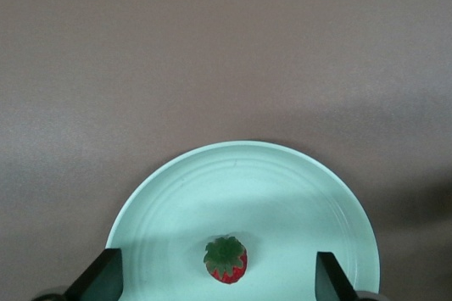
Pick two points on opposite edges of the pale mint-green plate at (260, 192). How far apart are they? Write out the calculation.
Real span ~ 18.8 cm
Edges: (108, 242), (375, 242)
Span in pixels = 375 - 108 = 267 px
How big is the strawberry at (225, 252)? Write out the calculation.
Real span ~ 3.1 cm
Edges: (225, 236), (225, 282)
Span in pixels = 282 - 236 = 46 px
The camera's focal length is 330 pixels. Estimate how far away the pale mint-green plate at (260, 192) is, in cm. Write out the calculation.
Depth = focal length * real span / span in pixels = 330 * 18.8 / 267 = 23.2 cm
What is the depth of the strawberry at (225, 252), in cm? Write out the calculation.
Depth = focal length * real span / span in pixels = 330 * 3.1 / 46 = 22.2 cm
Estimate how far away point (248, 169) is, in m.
0.248
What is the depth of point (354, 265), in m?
0.248
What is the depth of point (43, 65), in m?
0.245
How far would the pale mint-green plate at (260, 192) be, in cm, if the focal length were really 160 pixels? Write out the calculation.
Depth = focal length * real span / span in pixels = 160 * 18.8 / 267 = 11.3 cm
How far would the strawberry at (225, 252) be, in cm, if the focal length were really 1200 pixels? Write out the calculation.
Depth = focal length * real span / span in pixels = 1200 * 3.1 / 46 = 80.9 cm
